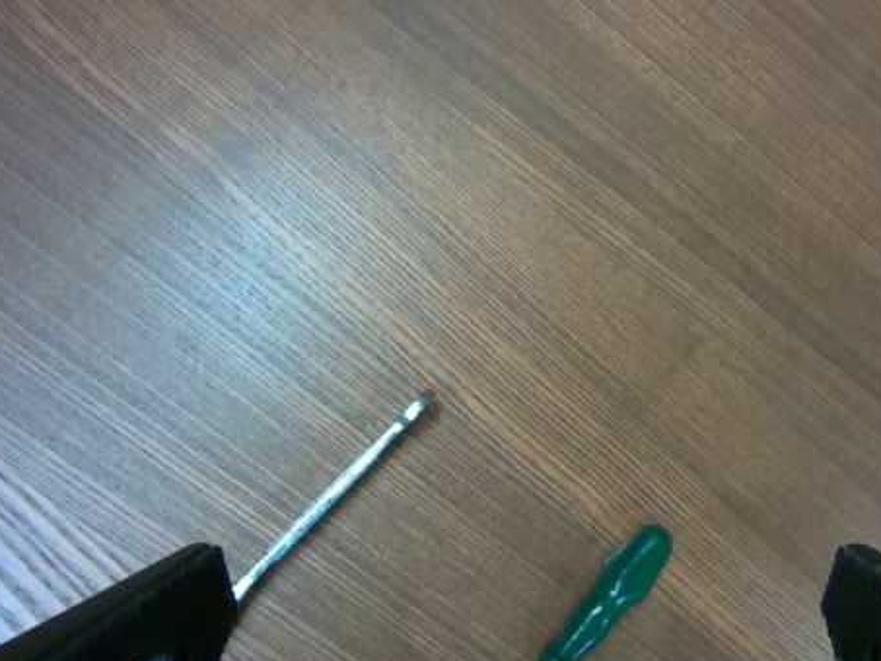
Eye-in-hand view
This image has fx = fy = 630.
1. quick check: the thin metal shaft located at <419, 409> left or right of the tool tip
Left
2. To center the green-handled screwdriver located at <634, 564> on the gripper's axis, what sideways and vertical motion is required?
0.041 m right, 0.118 m down
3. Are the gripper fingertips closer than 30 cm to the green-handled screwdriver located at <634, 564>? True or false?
True
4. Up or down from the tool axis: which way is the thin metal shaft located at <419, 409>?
Down
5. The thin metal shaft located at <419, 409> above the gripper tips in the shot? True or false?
True
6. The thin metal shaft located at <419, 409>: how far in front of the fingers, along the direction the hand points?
0.151 m
